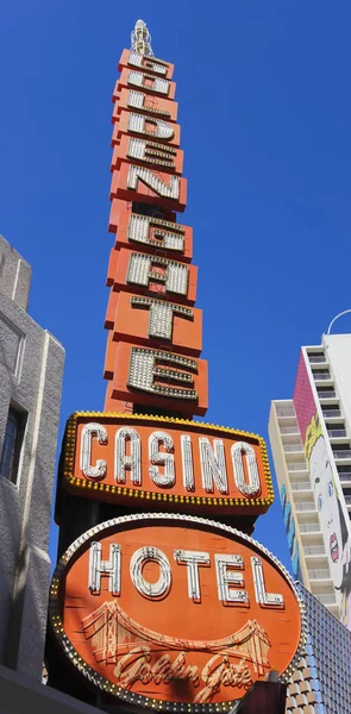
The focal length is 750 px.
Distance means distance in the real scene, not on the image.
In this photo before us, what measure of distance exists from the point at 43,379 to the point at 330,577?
66.7m

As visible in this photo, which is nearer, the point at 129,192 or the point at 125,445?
the point at 125,445

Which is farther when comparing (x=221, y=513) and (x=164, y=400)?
(x=164, y=400)

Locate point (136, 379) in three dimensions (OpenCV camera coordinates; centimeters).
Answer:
(-118, 66, 2247)

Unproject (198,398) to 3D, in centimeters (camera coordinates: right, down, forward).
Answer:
(70, 126, 2305)

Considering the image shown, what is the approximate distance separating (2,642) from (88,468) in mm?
6631

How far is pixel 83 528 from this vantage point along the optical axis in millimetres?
18359

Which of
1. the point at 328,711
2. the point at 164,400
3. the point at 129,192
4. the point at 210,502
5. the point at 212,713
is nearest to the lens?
the point at 212,713

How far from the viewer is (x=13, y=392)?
13.7 m

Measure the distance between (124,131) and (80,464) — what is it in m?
18.8

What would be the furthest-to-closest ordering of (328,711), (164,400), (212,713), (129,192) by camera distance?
(328,711), (129,192), (164,400), (212,713)

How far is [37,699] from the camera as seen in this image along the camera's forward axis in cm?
1003

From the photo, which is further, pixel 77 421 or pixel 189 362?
pixel 189 362

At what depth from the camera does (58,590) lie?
15.3 metres

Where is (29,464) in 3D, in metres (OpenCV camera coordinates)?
(-2.65, 1.95, 13.55)

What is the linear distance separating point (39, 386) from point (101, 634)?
5207mm

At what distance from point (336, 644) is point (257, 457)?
29.9 meters

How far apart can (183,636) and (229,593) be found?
5.24ft

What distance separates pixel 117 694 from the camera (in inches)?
570

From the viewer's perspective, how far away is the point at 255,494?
63.3 feet

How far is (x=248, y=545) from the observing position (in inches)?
714

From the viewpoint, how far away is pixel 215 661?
15.7 m

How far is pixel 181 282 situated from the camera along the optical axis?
26.3 meters
